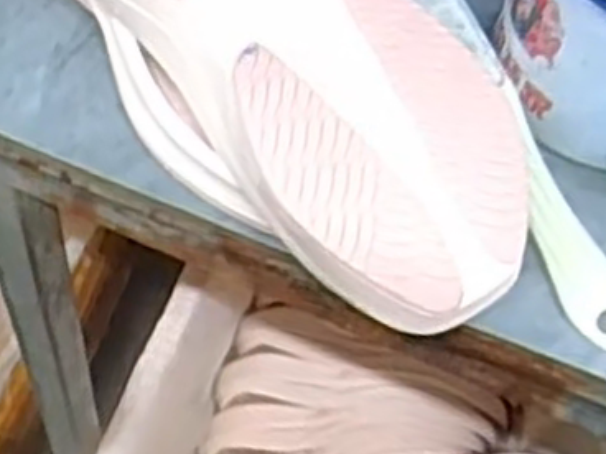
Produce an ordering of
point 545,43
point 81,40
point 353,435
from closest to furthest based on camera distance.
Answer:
point 545,43
point 81,40
point 353,435

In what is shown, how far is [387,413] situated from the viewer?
1131mm

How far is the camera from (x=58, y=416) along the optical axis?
29.75 inches

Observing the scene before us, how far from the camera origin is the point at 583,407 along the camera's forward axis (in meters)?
0.445

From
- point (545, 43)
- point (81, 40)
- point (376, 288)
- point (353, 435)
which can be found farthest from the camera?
point (353, 435)

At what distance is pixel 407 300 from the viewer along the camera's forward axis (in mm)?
376

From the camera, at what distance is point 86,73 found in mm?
467

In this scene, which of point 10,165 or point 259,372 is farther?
point 259,372

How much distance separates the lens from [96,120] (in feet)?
1.500

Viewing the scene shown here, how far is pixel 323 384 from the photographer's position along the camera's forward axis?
3.723ft

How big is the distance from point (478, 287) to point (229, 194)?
0.321 ft

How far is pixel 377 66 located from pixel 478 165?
48 mm

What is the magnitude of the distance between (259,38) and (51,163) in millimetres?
116

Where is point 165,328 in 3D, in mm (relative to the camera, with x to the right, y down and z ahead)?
(-107, 78, 855)

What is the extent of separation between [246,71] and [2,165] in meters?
0.137

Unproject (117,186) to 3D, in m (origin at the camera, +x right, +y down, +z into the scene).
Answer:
(-0.077, -0.016, 0.451)

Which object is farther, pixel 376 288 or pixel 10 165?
pixel 10 165

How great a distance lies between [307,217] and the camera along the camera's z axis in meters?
0.368

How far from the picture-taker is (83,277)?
112.7cm

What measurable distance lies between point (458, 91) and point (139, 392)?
0.500m

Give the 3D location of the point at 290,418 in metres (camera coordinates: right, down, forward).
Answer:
(-0.015, 0.190, 1.131)

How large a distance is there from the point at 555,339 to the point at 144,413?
1.527ft
